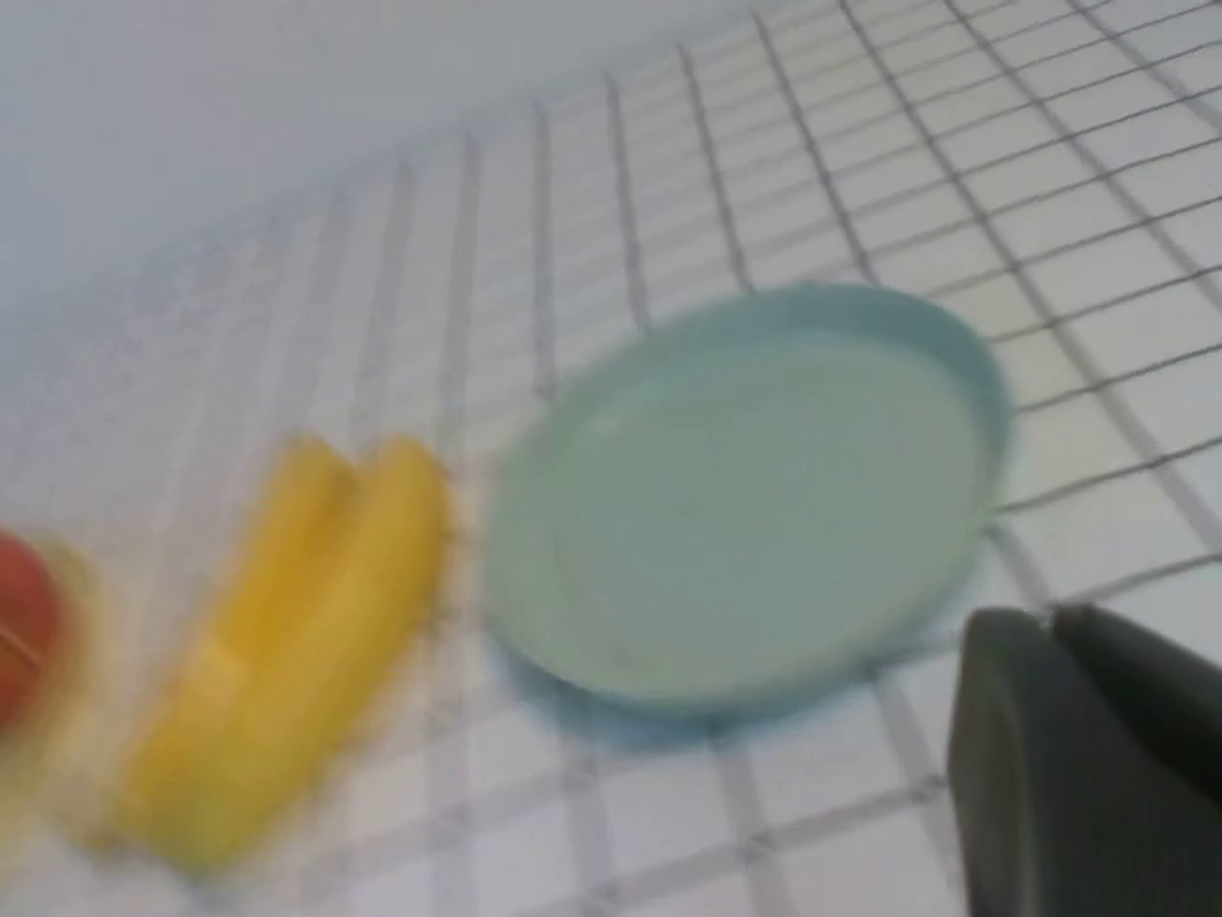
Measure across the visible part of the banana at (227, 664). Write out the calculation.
Physical size: about 17.2 cm
Opposite edges: (139, 843), (332, 451)
Size in pixels = sqrt((332 - 139)^2 + (843 - 451)^2) = 437 px
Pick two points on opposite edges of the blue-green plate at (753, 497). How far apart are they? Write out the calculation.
Physical size: about 18.1 cm
Opposite edges: (488, 553), (1003, 450)
Size in pixels = sqrt((1003 - 488)^2 + (553 - 450)^2) = 525 px
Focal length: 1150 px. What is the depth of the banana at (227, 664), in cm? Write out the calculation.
Depth = focal length * physical size / size in pixels = 1150 * 17.2 / 437 = 45.3 cm
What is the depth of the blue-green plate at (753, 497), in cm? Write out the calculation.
Depth = focal length * physical size / size in pixels = 1150 * 18.1 / 525 = 39.6 cm
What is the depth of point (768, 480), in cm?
40.8
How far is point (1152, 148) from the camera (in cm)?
47.2
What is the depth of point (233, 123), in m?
0.77
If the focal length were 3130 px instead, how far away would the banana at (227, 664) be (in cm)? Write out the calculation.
Depth = focal length * physical size / size in pixels = 3130 * 17.2 / 437 = 123.2 cm
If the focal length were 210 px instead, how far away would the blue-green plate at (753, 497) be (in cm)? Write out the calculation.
Depth = focal length * physical size / size in pixels = 210 * 18.1 / 525 = 7.2 cm
